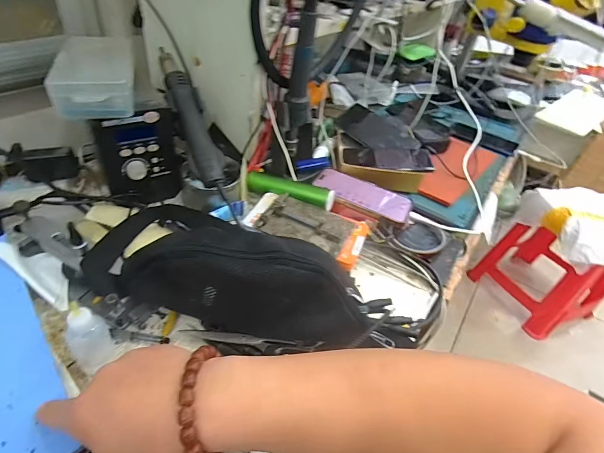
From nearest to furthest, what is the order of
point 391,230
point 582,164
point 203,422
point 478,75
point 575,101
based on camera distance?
point 203,422 → point 391,230 → point 478,75 → point 575,101 → point 582,164

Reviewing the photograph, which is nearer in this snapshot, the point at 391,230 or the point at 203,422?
the point at 203,422

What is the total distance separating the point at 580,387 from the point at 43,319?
1694 millimetres

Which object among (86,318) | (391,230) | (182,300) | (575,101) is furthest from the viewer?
(575,101)

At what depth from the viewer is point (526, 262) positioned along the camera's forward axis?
5.980 feet

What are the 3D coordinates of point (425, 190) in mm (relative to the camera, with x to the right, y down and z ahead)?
(231, -68, 677)

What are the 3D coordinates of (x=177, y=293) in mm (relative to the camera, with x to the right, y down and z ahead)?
(-134, 72, 361)

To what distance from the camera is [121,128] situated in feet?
1.47

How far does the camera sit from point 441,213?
62.9cm

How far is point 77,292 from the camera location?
0.41 m

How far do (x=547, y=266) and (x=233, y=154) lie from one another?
1.72 m

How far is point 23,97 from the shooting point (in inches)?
21.75

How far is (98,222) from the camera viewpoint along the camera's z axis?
46.7 cm

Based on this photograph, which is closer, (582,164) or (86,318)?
(86,318)

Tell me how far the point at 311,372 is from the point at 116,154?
404 mm

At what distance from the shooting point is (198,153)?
19.51 inches

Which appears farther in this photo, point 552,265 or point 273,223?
point 552,265

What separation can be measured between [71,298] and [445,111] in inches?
40.97

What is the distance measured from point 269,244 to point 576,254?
1.30 metres

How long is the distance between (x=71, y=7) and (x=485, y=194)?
0.80 metres

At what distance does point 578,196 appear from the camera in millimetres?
1547

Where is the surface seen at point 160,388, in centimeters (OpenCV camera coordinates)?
(-10.1, 11.5, 23.7)

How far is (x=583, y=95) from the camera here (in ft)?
4.49
